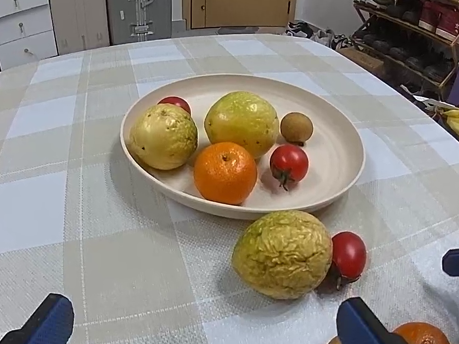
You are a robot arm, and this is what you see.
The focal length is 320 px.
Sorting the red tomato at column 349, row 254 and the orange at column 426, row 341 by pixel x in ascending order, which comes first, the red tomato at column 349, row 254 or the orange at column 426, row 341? the red tomato
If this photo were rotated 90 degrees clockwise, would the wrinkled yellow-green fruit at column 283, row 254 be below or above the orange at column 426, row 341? above
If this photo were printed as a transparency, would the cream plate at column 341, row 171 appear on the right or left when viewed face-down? left
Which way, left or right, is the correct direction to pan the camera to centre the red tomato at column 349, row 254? right
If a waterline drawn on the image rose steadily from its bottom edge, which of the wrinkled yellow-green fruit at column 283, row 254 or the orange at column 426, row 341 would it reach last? the wrinkled yellow-green fruit
